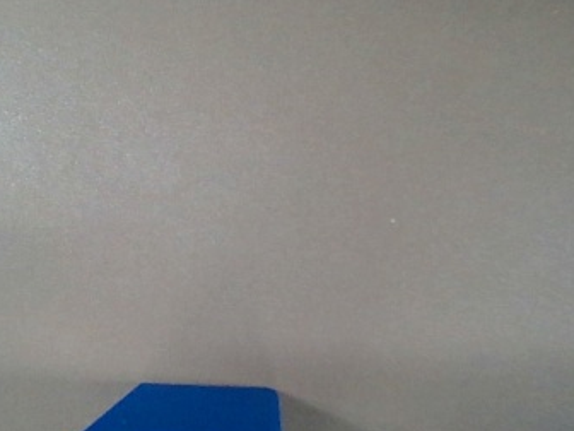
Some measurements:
**I need the actual distance from pixel (530,17) to pixel (202,272), not the on-screen one. Answer in cm. Return JSON.**
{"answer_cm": 13.2}

**Work out how far pixel (202,312) is from the camera's viewpoint. Answer in cm. Return JSON.**
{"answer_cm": 20.9}

**how far pixel (144,221) from pixel (35,411)
Answer in cm. Return JSON.**
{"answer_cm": 7.1}

**In this picture, how far from the camera is pixel (35,411) in cm? Return JSON.**
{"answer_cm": 20.6}

**If you measured from the camera, how much farther would pixel (144,221) be than pixel (149,421) in cm? Return JSON.**
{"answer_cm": 6.0}

